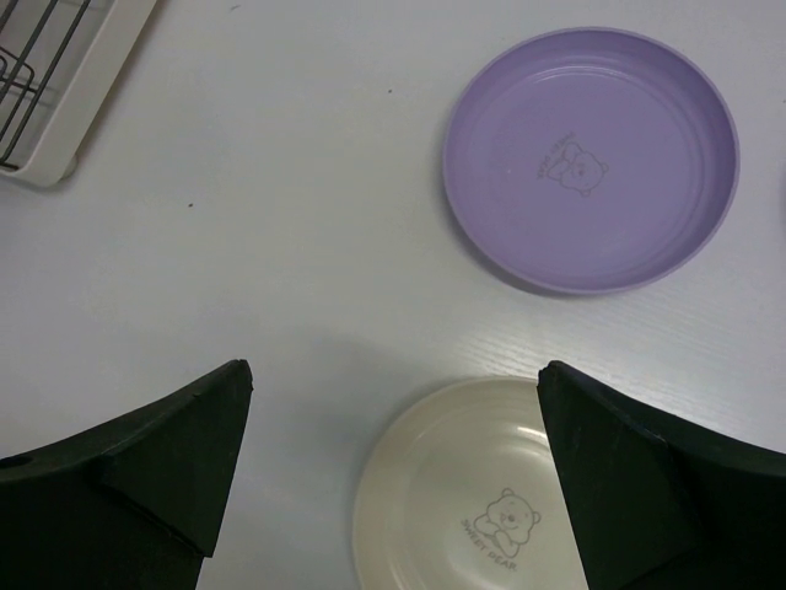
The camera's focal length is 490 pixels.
Prompt: Left or right in the image: which way should the cream plate at (x=479, y=492) be moved to line up with the gripper? Format: JSON
Response: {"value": "left"}

Prompt: The lilac plate at (x=590, y=160) right of jaws? Format: JSON
Response: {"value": true}

Prompt: Down or up in the picture: which way must the cream plate at (x=479, y=492) go to end up at the lilac plate at (x=590, y=160)? Format: JSON
Response: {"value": "up"}

